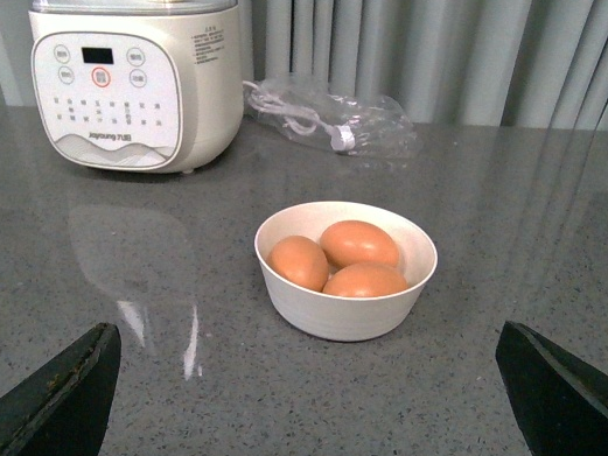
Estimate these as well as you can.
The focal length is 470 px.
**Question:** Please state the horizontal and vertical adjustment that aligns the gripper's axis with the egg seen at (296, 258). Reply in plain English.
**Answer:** The in-plane displacement from the gripper axis to the egg seen at (296, 258) amounts to 1.4 centimeters to the right and 9.7 centimeters down.

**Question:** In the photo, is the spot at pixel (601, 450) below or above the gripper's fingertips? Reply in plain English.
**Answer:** In the photo, the spot at pixel (601, 450) is below the gripper's fingertips.

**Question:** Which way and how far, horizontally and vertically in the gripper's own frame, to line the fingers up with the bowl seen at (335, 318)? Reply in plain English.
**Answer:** The in-plane displacement from the gripper axis to the bowl seen at (335, 318) amounts to 3.5 centimeters to the right and 11.2 centimeters down.

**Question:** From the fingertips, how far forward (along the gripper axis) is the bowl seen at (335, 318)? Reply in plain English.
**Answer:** Ignoring sideways offset, the bowl seen at (335, 318) is ahead of the fingertips along the gripper's axis by 13.7 centimeters.

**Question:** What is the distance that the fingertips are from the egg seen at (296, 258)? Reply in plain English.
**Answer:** The Euclidean distance from the gripper fingertips to the egg seen at (296, 258) is 20.3 centimeters.

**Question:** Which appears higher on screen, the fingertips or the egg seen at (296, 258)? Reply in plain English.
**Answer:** In the picture, the egg seen at (296, 258) appears higher than the fingertips.

